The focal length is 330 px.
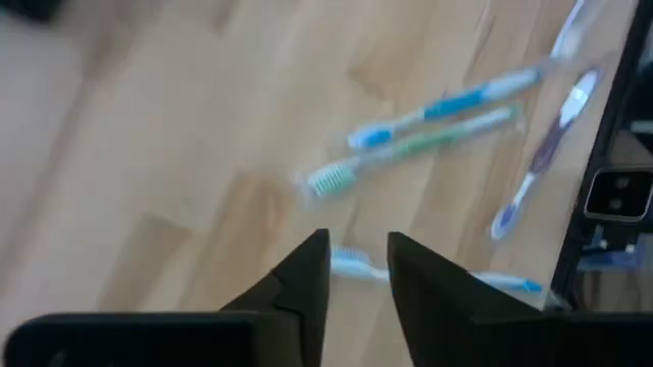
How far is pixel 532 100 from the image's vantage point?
381mm

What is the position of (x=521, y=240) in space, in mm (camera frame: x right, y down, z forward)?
(212, 59, 361)

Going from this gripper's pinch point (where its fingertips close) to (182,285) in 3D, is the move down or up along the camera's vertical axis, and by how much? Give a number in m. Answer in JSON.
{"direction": "down", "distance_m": 0.060}

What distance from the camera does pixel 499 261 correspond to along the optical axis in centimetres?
35.1

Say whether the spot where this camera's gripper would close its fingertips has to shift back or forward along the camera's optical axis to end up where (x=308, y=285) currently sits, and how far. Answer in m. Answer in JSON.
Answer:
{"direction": "back", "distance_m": 0.041}

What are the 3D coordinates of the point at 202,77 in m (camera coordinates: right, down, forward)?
(-0.105, -0.090, 0.273)

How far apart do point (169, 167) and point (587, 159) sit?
0.467 metres

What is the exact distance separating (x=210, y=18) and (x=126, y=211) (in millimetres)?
173

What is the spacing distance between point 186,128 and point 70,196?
0.315 ft

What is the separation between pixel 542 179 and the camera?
1.235 feet

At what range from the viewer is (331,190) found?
29.9 centimetres

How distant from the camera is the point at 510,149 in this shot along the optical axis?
0.365m

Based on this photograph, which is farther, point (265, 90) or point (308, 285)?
point (265, 90)

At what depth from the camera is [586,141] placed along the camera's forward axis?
40.5cm

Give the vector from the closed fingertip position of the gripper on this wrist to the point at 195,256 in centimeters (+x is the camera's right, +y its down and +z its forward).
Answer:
(-11.8, 3.7, 15.6)

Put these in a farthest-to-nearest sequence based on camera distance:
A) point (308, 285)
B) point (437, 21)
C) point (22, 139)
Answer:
1. point (437, 21)
2. point (22, 139)
3. point (308, 285)

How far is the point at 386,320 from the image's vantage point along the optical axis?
1.016 feet

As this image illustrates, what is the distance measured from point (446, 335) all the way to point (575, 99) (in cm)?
46.2

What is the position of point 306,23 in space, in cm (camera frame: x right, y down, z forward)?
(-2.1, -14.9, 30.2)

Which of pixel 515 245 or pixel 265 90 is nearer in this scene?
pixel 265 90

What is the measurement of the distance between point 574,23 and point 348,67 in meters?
0.326

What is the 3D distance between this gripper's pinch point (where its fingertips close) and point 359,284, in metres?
0.207

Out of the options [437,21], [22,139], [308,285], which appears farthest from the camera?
[437,21]

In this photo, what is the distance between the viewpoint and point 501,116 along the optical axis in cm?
36.4

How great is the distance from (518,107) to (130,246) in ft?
1.348

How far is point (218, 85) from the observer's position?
0.908 ft

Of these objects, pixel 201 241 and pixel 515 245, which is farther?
pixel 515 245
